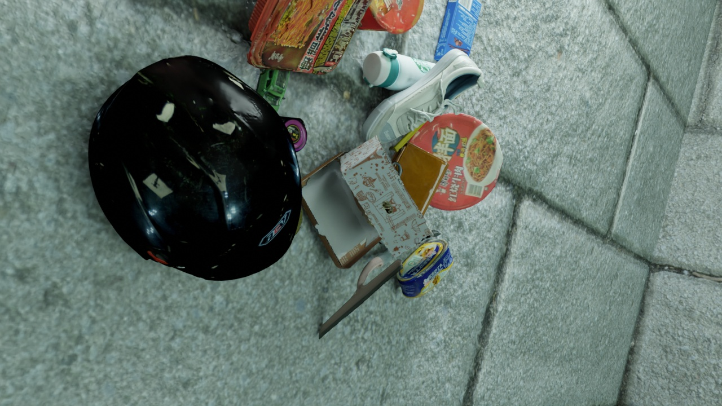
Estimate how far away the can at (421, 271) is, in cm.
109.3
